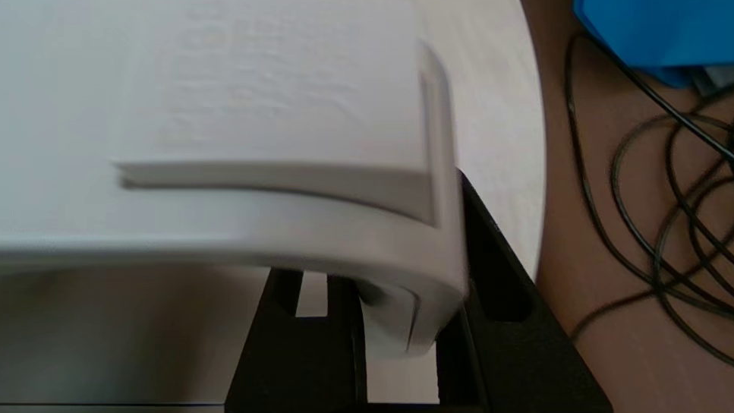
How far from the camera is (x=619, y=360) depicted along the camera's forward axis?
1.569 feet

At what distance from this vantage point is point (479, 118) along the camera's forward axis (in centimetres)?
23.0

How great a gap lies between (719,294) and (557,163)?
0.195 metres

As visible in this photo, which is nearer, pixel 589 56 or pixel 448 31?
pixel 448 31

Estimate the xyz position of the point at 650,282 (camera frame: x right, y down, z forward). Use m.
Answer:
(0.278, 0.075, 0.492)

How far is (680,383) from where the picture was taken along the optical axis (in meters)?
0.476

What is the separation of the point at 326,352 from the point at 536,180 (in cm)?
17.0

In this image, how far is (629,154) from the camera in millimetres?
519

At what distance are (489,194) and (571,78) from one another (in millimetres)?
384

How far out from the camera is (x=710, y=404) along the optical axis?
0.472 m

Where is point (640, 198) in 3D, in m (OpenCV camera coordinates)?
(0.280, -0.008, 0.510)

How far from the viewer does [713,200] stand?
0.503 metres

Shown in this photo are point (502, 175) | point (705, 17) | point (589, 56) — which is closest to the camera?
point (502, 175)

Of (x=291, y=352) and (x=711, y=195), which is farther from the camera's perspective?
(x=711, y=195)

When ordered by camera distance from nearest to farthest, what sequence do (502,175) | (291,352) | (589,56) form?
(291,352)
(502,175)
(589,56)

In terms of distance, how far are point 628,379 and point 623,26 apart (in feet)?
1.102

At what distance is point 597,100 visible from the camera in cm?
53.3

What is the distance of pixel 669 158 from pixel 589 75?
4.68 inches

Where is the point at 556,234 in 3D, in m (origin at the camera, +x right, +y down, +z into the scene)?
(0.193, 0.029, 0.506)

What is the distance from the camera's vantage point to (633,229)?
502mm

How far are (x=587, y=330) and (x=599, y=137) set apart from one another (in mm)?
200

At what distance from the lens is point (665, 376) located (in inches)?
18.80
